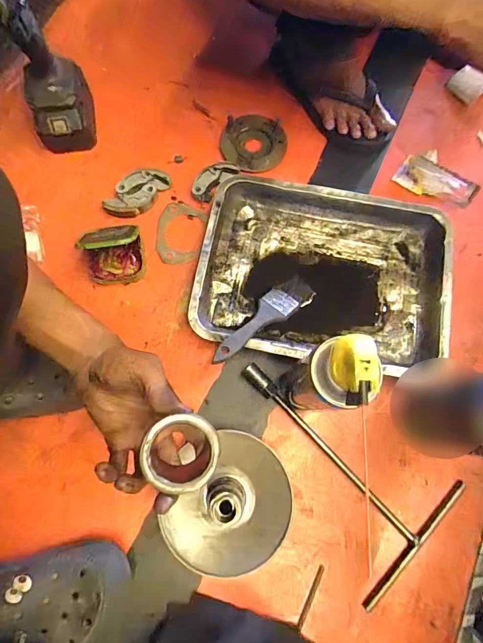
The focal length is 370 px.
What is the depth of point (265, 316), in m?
0.490
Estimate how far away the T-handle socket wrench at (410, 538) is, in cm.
47.4
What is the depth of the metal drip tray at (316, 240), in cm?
53.0
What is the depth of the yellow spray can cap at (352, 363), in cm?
29.0
